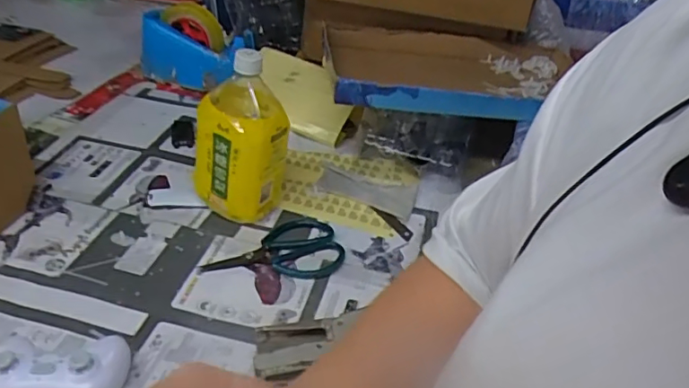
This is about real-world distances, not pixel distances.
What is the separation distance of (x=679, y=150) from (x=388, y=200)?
52.8 cm

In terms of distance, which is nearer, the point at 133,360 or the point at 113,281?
the point at 133,360

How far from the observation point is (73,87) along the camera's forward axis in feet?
2.990

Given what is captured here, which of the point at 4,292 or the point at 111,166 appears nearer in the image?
the point at 4,292

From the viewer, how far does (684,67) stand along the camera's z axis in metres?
0.199

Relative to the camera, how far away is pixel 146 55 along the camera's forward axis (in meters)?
0.947

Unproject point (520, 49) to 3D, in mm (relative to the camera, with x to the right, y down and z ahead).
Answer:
(284, -232, 896)

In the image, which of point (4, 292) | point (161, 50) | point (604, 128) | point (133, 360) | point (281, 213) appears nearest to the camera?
point (604, 128)

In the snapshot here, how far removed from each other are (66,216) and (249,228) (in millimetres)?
222

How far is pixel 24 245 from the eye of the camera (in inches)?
23.96

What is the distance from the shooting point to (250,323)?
21.47 inches

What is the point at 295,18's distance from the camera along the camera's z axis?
3.247 feet

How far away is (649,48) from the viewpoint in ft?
0.694

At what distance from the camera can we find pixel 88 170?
0.743 m

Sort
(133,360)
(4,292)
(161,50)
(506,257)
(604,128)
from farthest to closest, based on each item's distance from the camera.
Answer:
(161,50) → (4,292) → (133,360) → (506,257) → (604,128)

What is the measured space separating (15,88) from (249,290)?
622 millimetres

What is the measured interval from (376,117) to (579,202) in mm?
543

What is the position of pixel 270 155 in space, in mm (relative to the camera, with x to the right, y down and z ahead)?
(-84, -43, 624)

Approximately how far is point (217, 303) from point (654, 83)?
460mm

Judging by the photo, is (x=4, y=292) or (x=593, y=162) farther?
(x=4, y=292)

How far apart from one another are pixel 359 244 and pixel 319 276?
7.5 centimetres

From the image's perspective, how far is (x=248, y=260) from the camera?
2.012 feet

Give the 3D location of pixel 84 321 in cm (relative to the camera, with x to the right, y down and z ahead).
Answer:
(-25.3, 12.4, 53.2)
